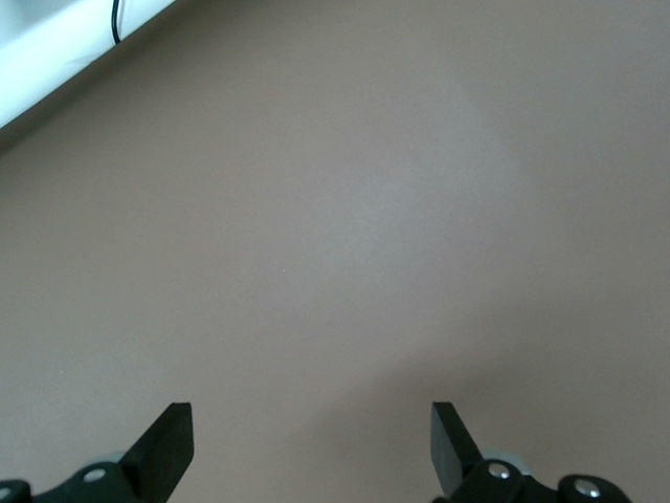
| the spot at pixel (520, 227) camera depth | 0.411 m. |
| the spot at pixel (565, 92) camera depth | 0.412 m. |
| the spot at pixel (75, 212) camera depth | 0.489 m. |
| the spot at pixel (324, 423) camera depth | 0.430 m. |
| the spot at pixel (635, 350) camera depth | 0.389 m. |
